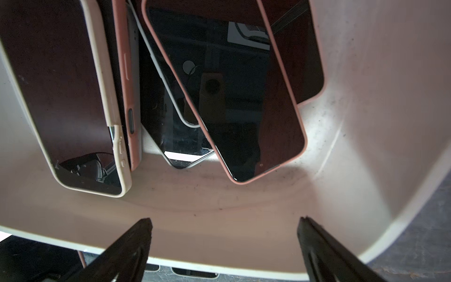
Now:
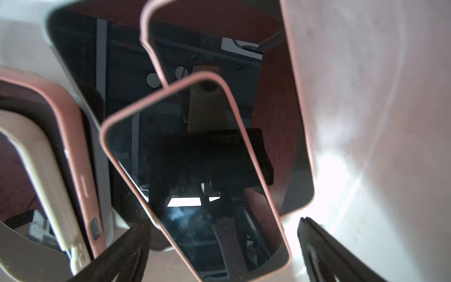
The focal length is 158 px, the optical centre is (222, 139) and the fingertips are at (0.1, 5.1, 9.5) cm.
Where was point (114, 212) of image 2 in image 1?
[142, 130]
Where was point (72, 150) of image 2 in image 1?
[119, 25]
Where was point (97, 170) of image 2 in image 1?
[132, 60]
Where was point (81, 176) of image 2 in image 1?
[124, 54]
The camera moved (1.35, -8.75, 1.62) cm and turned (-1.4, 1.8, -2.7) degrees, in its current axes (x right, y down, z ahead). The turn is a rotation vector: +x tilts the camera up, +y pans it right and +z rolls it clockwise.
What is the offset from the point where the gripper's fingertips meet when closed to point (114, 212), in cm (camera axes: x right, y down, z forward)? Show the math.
In image 1: (142, 130)
Lens distortion: small
Corrected for the turn = (142, 130) rotated by (1.4, -1.8, 2.7) degrees = (136, 122)
Parallax in y = 122 - 212 = -90 px
Pixels from centre = 122 - 139 = -17 px
Depth = (focal length * move down - pixels from centre * move ahead) / parallax = (158 * (-8.75) - (-17) * 1.62) / (-90) = (-1382.5 - (-27.54)) / (-90) = -1354.96 / (-90) = 15.1 cm
Right of the camera: about -10.4 cm
Down from the camera: about 6.5 cm
Offset = (right, down, depth) - fingertips = (-10.4, 6.5, 15.1) - (0.1, 5.1, 9.5) = (-10.5, 1.4, 5.6) cm
If I closed now, would that point be between the fingertips? no
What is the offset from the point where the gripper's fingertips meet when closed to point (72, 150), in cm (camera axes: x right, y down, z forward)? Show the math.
In image 1: (119, 25)
Lens distortion: small, but non-square pixels can throw off triangulation
Depth: about 9.2 cm
Right of the camera = (x - centre x) * depth / focal length = (72 - 222) * 9.2 / 158 = -8.7 cm
Down from the camera = (y - centre y) * depth / focal length = (150 - 139) * 9.2 / 158 = 0.6 cm
Offset = (right, down, depth) - fingertips = (-8.7, 0.6, 9.2) - (0.1, 5.1, 9.5) = (-8.8, -4.5, -0.3) cm
If I closed now, would that point be between the fingertips? no
